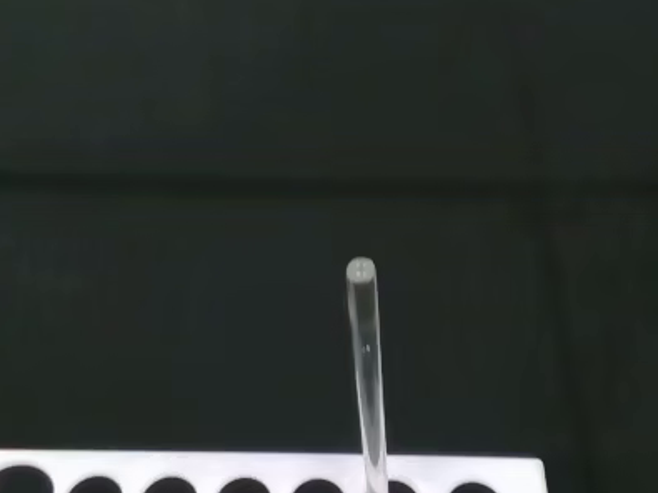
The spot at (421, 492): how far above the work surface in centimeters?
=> 8.8 cm
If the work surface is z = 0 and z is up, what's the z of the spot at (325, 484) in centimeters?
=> 8.0 cm
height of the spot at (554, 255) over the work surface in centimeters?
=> 0.0 cm
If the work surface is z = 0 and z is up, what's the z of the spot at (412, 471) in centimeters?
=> 8.8 cm
